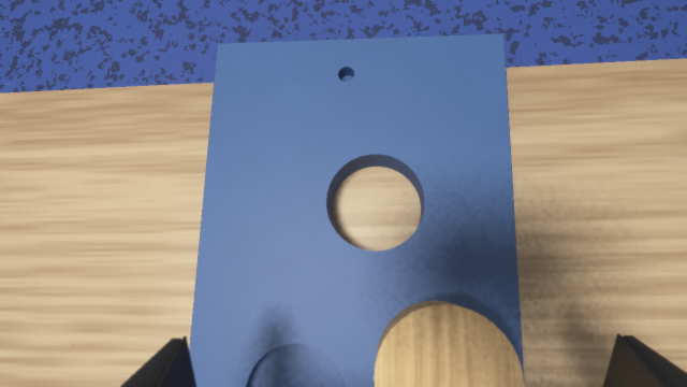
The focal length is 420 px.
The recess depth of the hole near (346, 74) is 0.008 m.
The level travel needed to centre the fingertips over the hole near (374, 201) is 0.053 m.
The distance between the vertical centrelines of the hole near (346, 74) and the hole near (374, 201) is 0.059 m.
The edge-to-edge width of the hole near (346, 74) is 0.007 m.
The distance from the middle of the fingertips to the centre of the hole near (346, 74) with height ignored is 0.111 m.
